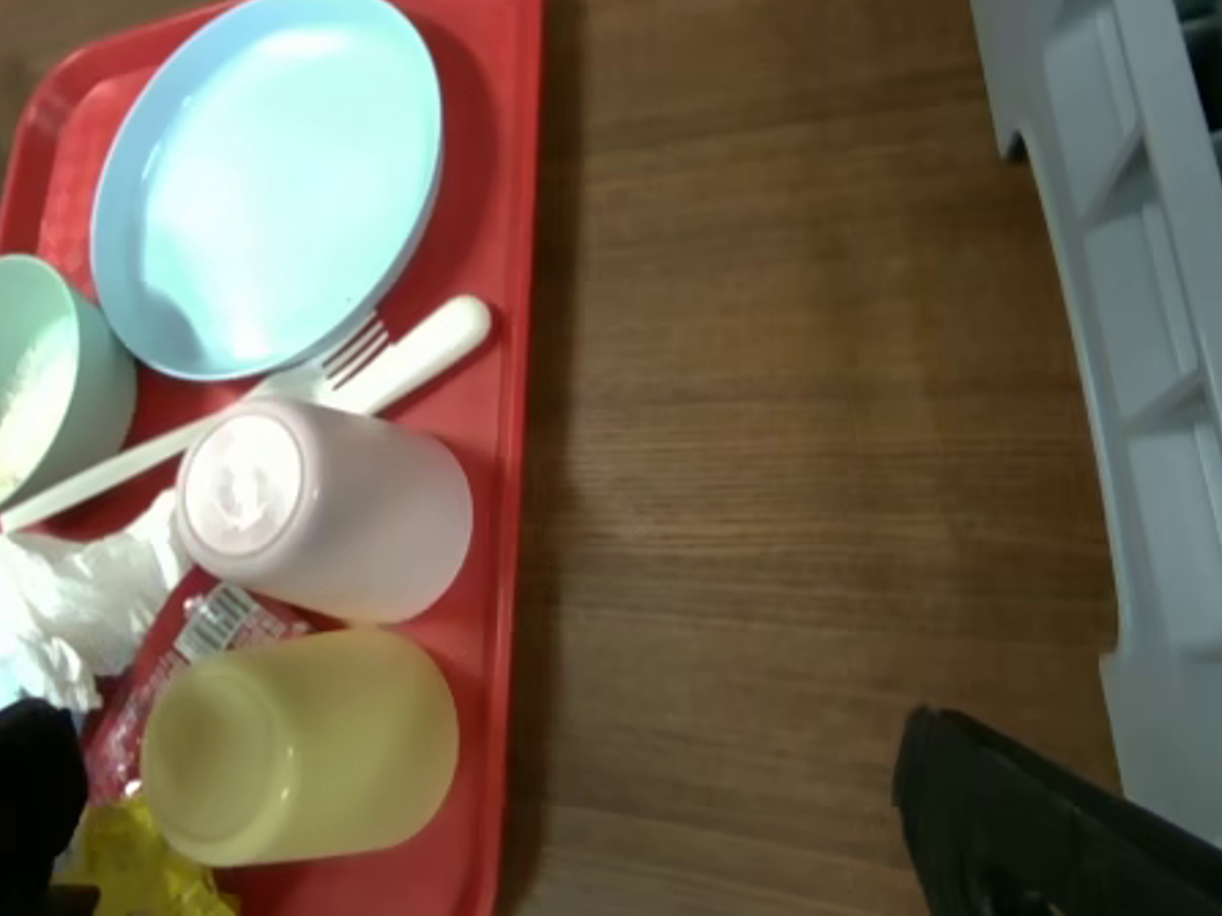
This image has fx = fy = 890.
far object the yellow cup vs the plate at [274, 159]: plate
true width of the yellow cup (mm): 60
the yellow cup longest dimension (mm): 99
